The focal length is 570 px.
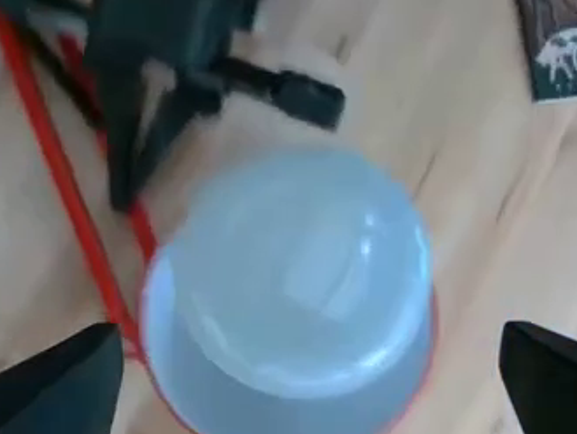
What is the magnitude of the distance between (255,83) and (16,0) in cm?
12.6

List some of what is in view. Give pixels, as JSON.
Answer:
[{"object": "red shade", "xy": [418, 376]}]

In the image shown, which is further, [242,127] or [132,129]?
[242,127]

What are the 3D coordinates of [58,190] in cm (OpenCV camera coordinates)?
(-13.5, -1.5, 32.8)

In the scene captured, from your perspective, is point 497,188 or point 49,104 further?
point 497,188

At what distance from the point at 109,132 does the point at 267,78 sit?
88 millimetres

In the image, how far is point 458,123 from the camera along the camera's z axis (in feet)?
1.38

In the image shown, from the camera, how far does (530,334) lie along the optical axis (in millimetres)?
99

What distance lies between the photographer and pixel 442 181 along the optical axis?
0.41 meters

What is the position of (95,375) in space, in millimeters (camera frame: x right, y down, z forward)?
(-31, 25, 89)

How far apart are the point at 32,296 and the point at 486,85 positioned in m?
0.34

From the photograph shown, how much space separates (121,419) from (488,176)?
0.30 m

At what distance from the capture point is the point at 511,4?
0.45 m

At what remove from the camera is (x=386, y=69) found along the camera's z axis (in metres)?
0.41

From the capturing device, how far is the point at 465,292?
407 millimetres

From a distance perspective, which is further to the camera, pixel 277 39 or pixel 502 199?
pixel 502 199

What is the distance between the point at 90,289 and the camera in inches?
12.94

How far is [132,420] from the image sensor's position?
1.076 ft
